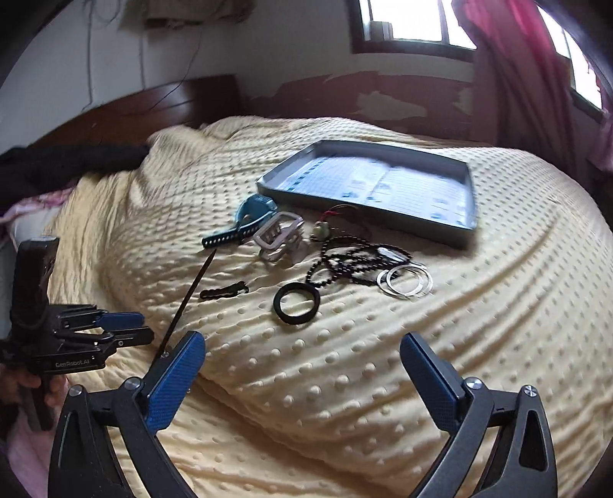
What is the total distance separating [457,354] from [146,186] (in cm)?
74.0

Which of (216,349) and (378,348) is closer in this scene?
(378,348)

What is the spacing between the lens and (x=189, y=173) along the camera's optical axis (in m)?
0.49

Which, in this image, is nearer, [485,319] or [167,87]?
[485,319]

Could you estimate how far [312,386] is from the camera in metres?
0.16

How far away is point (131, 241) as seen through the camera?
1.088 feet

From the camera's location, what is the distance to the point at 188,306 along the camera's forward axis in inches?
9.41

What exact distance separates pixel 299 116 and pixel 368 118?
449 millimetres

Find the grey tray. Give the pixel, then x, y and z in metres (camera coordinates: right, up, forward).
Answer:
(469, 199), at (0.272, 0.110, 0.302)

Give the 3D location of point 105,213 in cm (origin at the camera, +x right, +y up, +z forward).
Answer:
(-60.4, 16.4, 51.8)

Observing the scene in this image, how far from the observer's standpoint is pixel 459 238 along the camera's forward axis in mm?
239

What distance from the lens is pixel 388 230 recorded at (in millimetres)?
291

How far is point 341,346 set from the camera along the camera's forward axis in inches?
6.98

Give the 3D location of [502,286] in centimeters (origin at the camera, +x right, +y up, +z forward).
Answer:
(21.1, -2.0, 18.2)

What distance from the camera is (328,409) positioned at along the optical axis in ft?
0.50

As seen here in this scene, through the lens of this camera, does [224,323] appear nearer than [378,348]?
No

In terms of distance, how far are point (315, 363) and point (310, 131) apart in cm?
66.5

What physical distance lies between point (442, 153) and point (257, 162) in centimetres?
42.6
